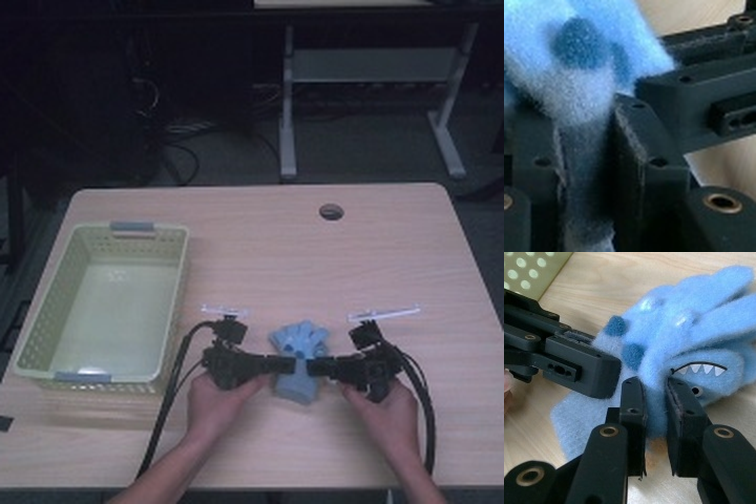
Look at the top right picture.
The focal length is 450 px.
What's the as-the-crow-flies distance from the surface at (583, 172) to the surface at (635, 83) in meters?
About 0.028 meters.
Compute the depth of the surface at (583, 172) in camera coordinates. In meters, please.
About 0.089 meters.
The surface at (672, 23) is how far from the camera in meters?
About 0.252 meters.
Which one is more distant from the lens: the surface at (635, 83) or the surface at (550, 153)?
The surface at (635, 83).
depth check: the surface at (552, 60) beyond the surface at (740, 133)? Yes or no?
No.
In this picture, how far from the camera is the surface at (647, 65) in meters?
About 0.107 meters.
